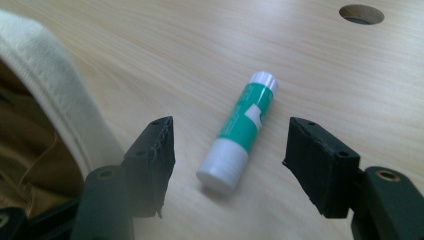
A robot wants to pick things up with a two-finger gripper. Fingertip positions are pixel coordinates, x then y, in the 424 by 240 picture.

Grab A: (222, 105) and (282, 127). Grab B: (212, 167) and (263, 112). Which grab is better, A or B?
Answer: A

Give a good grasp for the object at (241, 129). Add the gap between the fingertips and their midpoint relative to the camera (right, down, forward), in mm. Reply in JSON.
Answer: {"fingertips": [[215, 121], [272, 143]], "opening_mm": 47, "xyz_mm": [24, 9, 166]}

